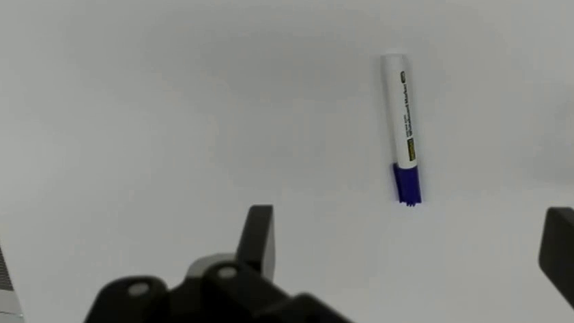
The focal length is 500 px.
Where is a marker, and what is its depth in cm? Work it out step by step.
Location: (403, 128)
Endpoints: (393, 54), (409, 204)
Apparent span = sqrt((409 - 393)^2 + (204 - 54)^2) = 151 px
Actual span: about 13.2 cm
Depth = focal length * actual span / apparent span = 500 * 13.2 / 151 = 43.7 cm
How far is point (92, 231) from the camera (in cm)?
47.9
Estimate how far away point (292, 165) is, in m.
0.44
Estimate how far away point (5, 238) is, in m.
0.49
